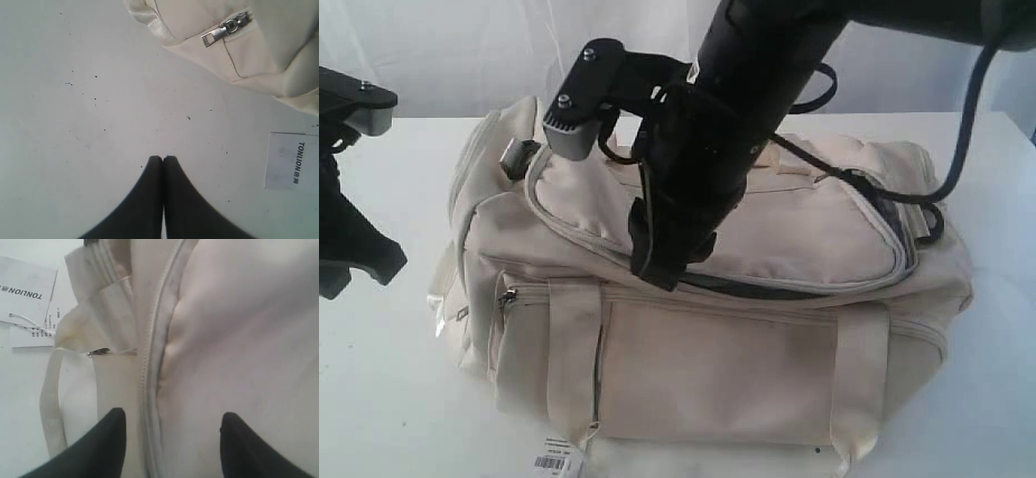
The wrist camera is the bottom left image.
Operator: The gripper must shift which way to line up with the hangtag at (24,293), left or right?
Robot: Left, judging by the image.
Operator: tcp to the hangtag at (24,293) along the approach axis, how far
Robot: Around 192 mm forward.
